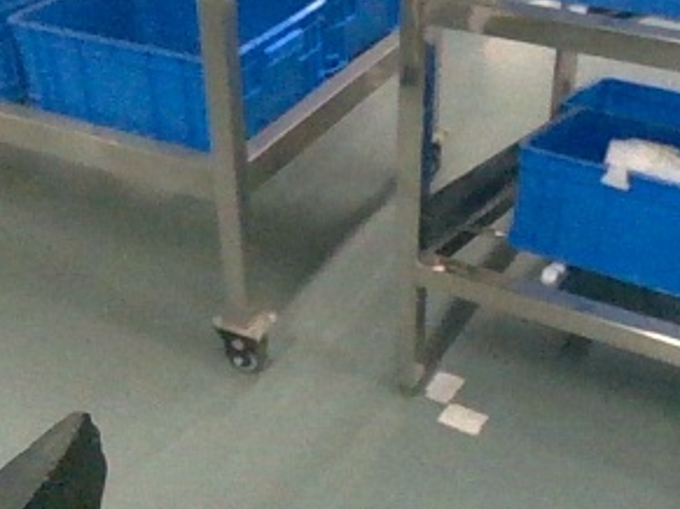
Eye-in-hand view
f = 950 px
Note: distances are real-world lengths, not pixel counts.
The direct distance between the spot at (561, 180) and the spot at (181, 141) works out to 0.59 meters.
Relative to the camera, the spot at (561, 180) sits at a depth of 1.34 meters.
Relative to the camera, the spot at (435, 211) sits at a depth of 1.47 meters.
